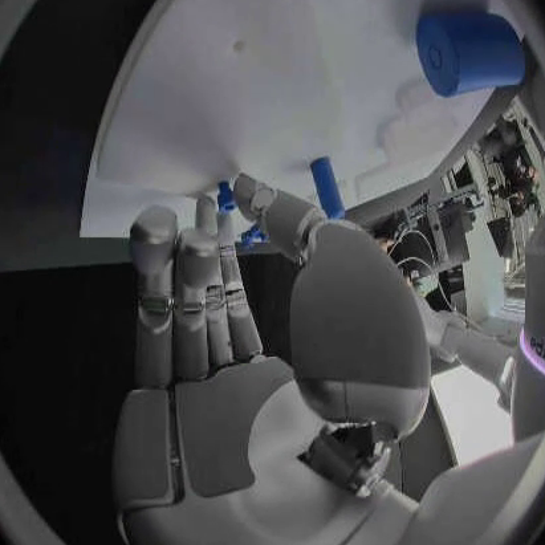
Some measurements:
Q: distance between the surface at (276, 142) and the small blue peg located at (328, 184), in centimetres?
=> approximately 4.4 cm
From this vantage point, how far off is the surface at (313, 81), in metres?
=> approximately 0.061 m
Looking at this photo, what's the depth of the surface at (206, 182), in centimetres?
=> approximately 10.5 cm
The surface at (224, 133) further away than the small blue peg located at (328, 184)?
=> no
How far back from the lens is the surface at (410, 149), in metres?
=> approximately 0.142 m
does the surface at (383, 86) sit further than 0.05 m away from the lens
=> yes
